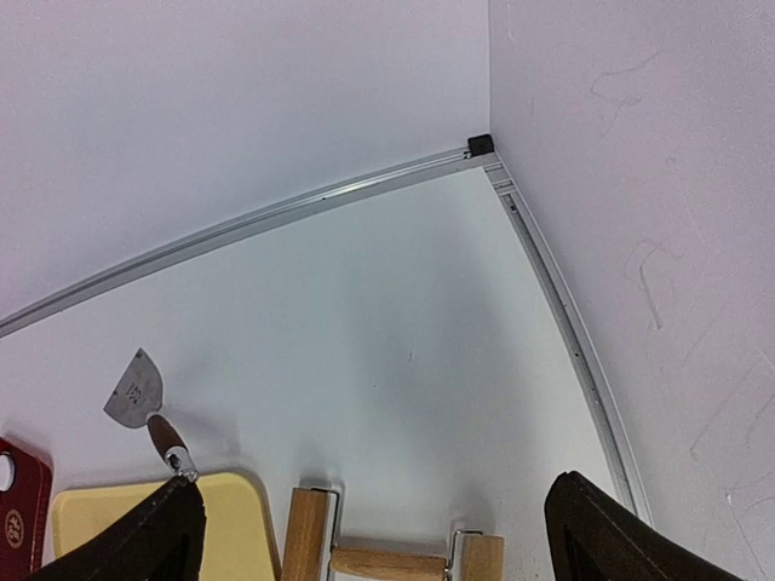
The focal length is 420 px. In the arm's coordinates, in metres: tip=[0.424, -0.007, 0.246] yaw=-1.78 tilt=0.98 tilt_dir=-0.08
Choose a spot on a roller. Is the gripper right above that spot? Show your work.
Roller: pixel (482, 550)
Going straight down, the gripper lands at: (440, 500)
Error right in the image ≈ 0.031 m
Error up in the image ≈ -0.041 m
Image right, in the arm's axes = (cos(yaw), sin(yaw)) = (cos(-1.78), sin(-1.78)) = (-0.208, -0.978)
Image up, in the arm's axes = (-sin(yaw), cos(yaw)) = (0.978, -0.208)
Move = error right × image right + error up × image up = 0.031 × (-0.208, -0.978) + (-0.041) × (0.978, -0.208) = (-0.047, -0.022) m
New position = tip + move = (0.424, -0.007) + (-0.047, -0.022) = (0.377, -0.029) m
Distance to move = √((-0.047)² + (-0.022)²) = 0.052 m
Lined up (within 0.02 m)? 0.052 ≥ 0.02, so no
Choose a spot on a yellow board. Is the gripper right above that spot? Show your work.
Yellow board: pixel (240, 551)
Going straight down, the gripper lands at: (440, 500)
Error right in the image ≈ -0.180 m
Error up in the image ≈ -0.054 m
Image right, in the arm's axes = (cos(yaw), sin(yaw)) = (cos(-1.78), sin(-1.78)) = (-0.208, -0.978)
Image up, in the arm's axes = (-sin(yaw), cos(yaw)) = (0.978, -0.208)
Move = error right × image right + error up × image up = -0.180 × (-0.208, -0.978) + (-0.054) × (0.978, -0.208) = (-0.015, 0.187) m
New position = tip + move = (0.424, -0.007) + (-0.015, 0.187) = (0.409, 0.180) m
Distance to move = √((-0.015)² + 0.187²) = 0.188 m
Lined up (within 0.02 m)? 0.188 ≥ 0.02, so no
